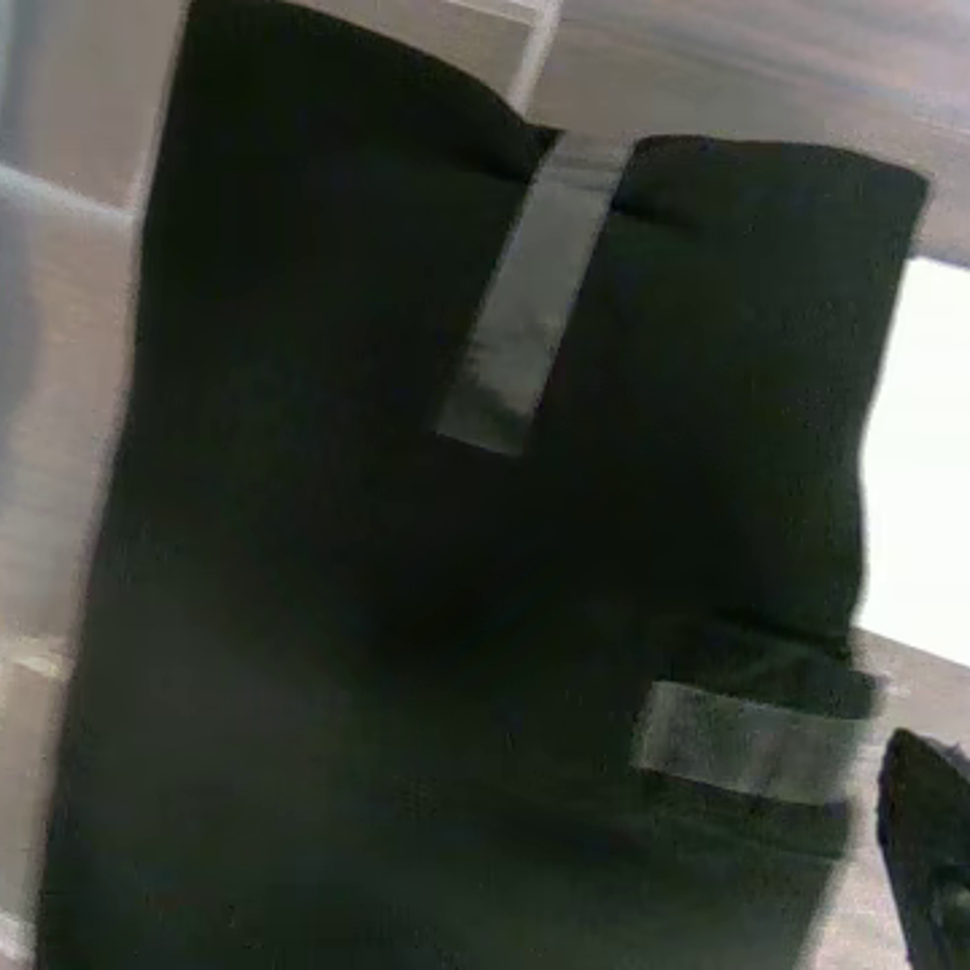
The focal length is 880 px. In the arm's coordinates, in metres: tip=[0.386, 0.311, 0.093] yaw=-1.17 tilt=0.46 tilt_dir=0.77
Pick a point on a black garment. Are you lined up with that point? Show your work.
Black garment: pixel (397, 607)
Where the gripper would land: (423, 727)
Offset right in the picture ≈ -0.004 m
Offset up in the picture ≈ 0.017 m
Picture right, in the arm's axes = (cos(yaw), sin(yaw)) = (cos(-1.17), sin(-1.17)) = (0.390, -0.921)
Picture up, in the arm's axes = (-sin(yaw), cos(yaw)) = (0.921, 0.390)
Move = offset right * picture right + offset up * picture up = -0.004 * (0.390, -0.921) + 0.017 * (0.921, 0.390) = (0.014, 0.010) m
New position = tip + move = (0.386, 0.311) + (0.014, 0.010) = (0.400, 0.321) m
Length of the move = sqrt(0.014^2 + 0.010^2) = 0.017 m
Lined up (within 0.02 m)? 0.017 < 0.02, so yes
